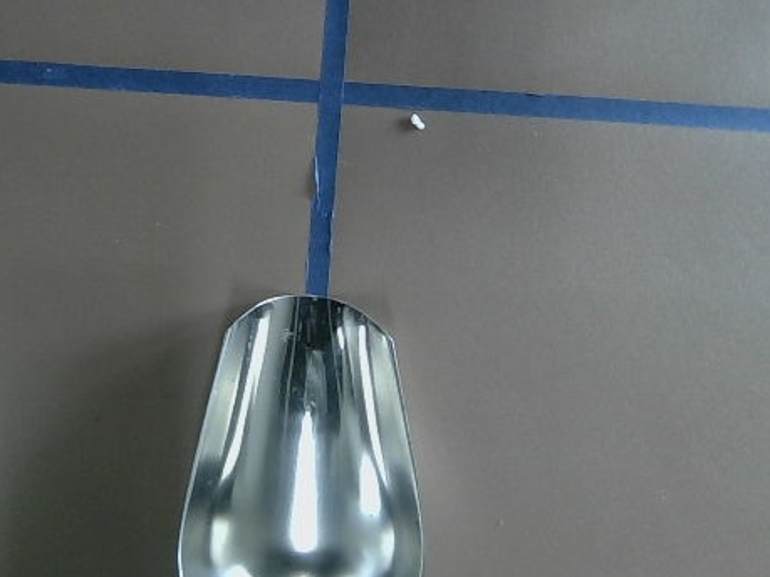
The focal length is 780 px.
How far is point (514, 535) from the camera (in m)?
0.35
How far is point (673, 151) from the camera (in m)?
0.34
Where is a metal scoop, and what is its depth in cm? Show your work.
Position in the image: (299, 540)
Endpoints: (193, 466), (411, 466)
Span in pixels = 411 - 193 = 218 px
Physical span ≈ 9.2 cm
Depth = focal length · physical span / span in pixels = 780 · 9.2 / 218 = 32.9 cm
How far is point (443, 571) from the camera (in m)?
0.35
